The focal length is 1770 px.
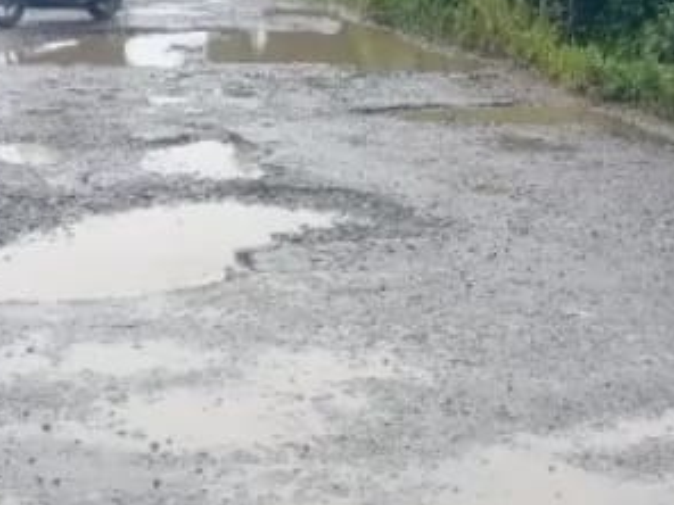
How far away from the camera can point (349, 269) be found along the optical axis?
7162 millimetres

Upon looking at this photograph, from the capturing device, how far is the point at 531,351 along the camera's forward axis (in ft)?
19.9

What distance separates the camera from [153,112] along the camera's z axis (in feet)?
36.4

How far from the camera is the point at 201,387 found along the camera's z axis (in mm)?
5612

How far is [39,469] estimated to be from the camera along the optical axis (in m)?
4.89

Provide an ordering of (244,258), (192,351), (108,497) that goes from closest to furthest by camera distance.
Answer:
1. (108,497)
2. (192,351)
3. (244,258)

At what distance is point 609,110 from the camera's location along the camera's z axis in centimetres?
1161

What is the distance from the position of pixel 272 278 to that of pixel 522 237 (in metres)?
1.40

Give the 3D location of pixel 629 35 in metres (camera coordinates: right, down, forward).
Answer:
(2.14, -1.59, 12.89)

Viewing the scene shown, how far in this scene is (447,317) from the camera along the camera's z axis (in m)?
6.48

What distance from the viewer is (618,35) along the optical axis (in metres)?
13.0

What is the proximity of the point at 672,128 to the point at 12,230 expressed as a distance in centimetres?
470

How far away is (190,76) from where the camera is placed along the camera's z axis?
12.9 metres

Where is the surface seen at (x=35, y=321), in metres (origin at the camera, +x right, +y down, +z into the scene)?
(-1.08, 0.25, 6.32)

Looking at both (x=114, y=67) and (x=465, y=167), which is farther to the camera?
(x=114, y=67)

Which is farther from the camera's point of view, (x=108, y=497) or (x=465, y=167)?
(x=465, y=167)

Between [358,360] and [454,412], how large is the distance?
0.60 meters

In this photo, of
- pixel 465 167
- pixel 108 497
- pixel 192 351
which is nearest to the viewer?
pixel 108 497

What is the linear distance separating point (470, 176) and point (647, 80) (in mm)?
2672

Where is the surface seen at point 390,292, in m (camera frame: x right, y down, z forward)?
(0.21, 0.15, 6.81)

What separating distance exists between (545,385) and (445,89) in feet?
23.0

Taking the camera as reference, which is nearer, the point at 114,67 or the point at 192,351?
the point at 192,351

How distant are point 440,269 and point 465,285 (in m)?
0.28
